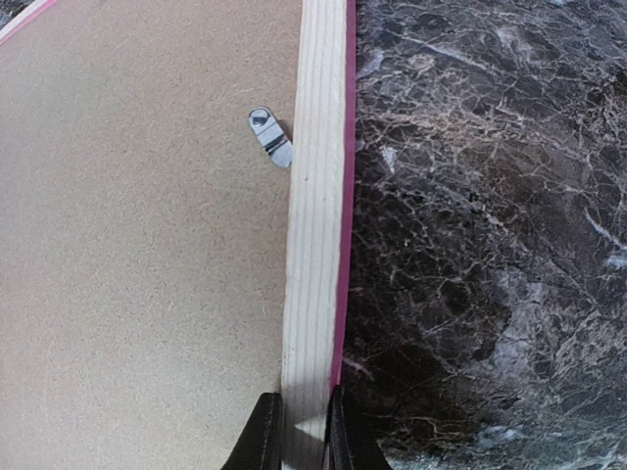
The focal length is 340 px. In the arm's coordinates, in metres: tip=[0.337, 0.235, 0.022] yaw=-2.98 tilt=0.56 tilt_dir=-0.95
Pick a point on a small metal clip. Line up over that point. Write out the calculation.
Small metal clip: at (272, 139)
Going straight down, the gripper lands at: (312, 396)
Gap right in the image ≈ -0.012 m
Gap up in the image ≈ 0.083 m
Image right, in the arm's axes = (cos(yaw), sin(yaw)) = (cos(-2.98), sin(-2.98)) = (-0.987, -0.161)
Image up, in the arm's axes = (-sin(yaw), cos(yaw)) = (0.161, -0.987)
Move = gap right * image right + gap up * image up = -0.012 * (-0.987, -0.161) + 0.083 * (0.161, -0.987) = (0.025, -0.080) m
New position = tip + move = (0.337, 0.235) + (0.025, -0.080) = (0.362, 0.155) m
Distance to move = sqrt(0.025^2 + (-0.080)^2) = 0.084 m
Lined up already (within 0.02 m)? 0.084 >= 0.02, so no
